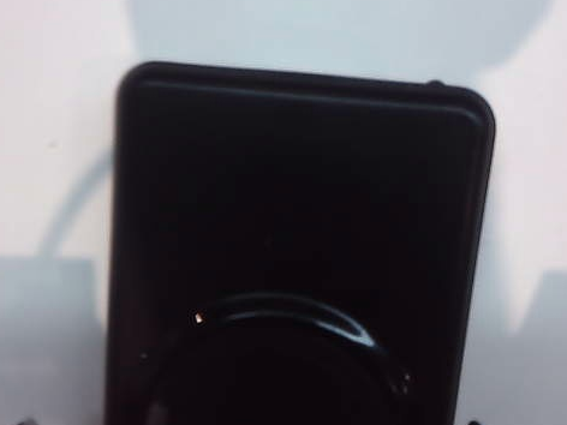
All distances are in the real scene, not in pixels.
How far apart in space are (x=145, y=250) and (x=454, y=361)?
0.202 ft

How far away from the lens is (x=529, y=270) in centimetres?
11.4

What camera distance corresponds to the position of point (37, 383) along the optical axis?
12.7 cm

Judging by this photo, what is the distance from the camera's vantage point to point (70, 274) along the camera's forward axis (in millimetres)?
122

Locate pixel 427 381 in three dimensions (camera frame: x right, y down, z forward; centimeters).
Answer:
(2.7, 3.2, 10.2)

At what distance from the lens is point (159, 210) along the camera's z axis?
101 millimetres

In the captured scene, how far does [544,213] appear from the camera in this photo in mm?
112

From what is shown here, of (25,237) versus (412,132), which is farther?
(25,237)

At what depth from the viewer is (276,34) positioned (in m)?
0.11

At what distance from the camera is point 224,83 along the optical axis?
3.86 inches

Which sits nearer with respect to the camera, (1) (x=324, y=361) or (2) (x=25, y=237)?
(1) (x=324, y=361)

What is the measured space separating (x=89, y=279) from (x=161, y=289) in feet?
0.09

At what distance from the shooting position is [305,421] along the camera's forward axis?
4.02 inches

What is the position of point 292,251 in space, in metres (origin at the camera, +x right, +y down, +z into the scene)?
(0.002, 0.007, 0.100)

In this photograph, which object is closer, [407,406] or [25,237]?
[407,406]

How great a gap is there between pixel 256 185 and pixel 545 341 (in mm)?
71

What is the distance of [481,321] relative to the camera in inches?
4.58

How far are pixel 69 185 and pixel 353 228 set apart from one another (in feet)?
0.21

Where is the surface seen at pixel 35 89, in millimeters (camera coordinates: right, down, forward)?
(-52, -26, 117)

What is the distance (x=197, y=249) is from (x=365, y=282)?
0.104ft
